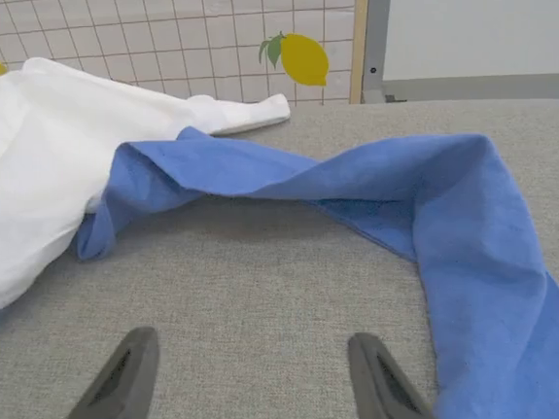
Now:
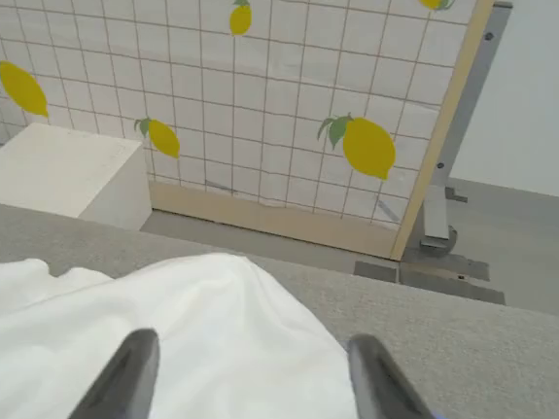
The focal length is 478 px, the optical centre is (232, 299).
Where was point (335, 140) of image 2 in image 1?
[275, 59]
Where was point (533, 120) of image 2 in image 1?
[441, 9]
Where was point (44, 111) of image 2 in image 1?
hidden
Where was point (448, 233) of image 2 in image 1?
hidden
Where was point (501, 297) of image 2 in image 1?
hidden
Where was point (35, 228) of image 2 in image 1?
hidden
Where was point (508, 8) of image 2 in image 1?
out of view
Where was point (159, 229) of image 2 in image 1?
hidden
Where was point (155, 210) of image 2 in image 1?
hidden
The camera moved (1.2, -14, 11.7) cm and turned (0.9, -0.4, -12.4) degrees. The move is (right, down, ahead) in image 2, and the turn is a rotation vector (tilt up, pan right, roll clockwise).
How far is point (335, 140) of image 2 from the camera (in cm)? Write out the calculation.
Same point in image 1: (275, 59)
Lens distortion: small
Without the rotation = (275, 59) rotated by (-0.9, 0.4, 12.4) degrees = (327, 83)
Parallax in y = 83 − 140 = -57 px
Pixels from centre = 83 − 299 = -216 px
Depth = (focal length × move down − pixels from centre × move ahead) ÷ parallax = (478 × (-14) − (-216) × 11.7) ÷ (-57) = (-6692 − (-2527.2)) ÷ (-57) = -4164.8 ÷ (-57) = 73.1 cm
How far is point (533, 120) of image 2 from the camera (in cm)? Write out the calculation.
Same point in image 1: (441, 9)
Lens distortion: too large to triangulate
Depth ≈ 77.1 cm
